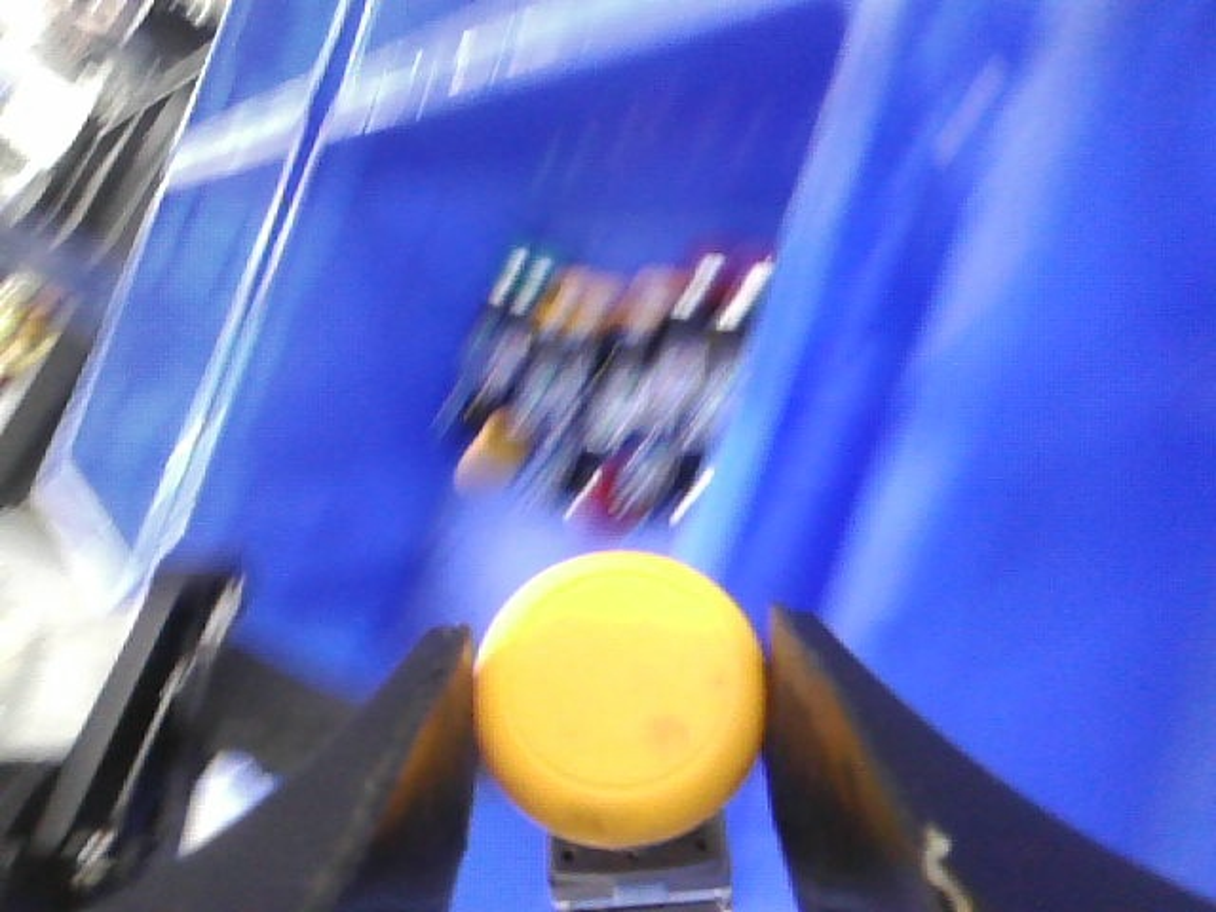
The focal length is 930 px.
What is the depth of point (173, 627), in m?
0.21
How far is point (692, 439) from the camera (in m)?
0.45
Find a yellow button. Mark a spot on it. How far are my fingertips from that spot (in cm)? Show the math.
Where the fingertips would meet: pixel (620, 689), depth ≈ 11.7 cm
Yellow button: pixel (618, 665), depth ≈ 10.6 cm
Ahead = object depth - fingertip depth = 10.6 - 11.7 = -1.1 cm
Right of the fingertips ≈ 0.0 cm
Down from the fingertips ≈ -0.6 cm
Distance = sqrt(ahead^2 + right^2 + down^2) = sqrt((-1.1)^2 + 0.0^2 + (-0.6)^2) = 1.3 cm
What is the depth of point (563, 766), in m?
0.10
